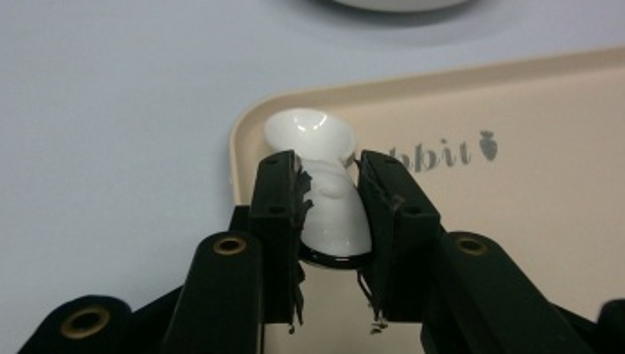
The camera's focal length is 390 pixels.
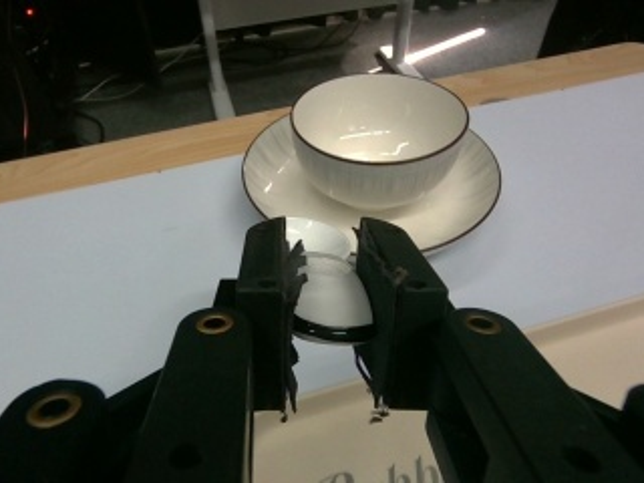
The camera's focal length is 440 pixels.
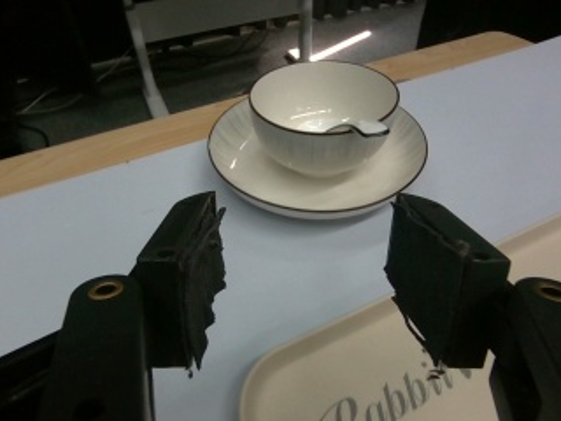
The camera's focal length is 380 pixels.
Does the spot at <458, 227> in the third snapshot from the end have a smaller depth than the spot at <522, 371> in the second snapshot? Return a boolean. false
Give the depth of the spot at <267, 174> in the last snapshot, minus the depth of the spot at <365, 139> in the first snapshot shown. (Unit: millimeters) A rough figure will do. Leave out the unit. 125
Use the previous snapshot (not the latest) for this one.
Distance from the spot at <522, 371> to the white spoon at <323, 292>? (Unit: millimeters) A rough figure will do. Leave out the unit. 44
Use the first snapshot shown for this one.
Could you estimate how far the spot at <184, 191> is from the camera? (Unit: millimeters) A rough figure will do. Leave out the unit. 182
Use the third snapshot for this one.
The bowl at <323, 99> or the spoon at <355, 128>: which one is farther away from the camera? bowl
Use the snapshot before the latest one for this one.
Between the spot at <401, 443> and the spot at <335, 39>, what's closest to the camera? spot at <401, 443>
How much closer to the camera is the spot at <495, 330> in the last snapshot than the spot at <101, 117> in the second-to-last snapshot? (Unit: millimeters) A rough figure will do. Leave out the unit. 1560
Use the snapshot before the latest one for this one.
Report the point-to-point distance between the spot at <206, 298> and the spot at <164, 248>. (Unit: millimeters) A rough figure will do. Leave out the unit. 58
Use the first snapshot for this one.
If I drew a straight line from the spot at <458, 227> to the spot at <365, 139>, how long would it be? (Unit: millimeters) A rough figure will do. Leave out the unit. 61
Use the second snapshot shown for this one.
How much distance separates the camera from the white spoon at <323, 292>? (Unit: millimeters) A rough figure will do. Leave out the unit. 97
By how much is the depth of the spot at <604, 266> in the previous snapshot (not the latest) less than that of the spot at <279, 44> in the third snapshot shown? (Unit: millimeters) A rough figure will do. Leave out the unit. 1804
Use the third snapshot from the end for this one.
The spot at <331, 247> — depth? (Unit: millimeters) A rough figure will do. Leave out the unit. 90
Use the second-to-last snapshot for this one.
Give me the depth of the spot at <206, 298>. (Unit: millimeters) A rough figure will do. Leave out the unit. 273
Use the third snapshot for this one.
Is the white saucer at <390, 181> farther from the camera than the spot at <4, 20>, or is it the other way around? spot at <4, 20>
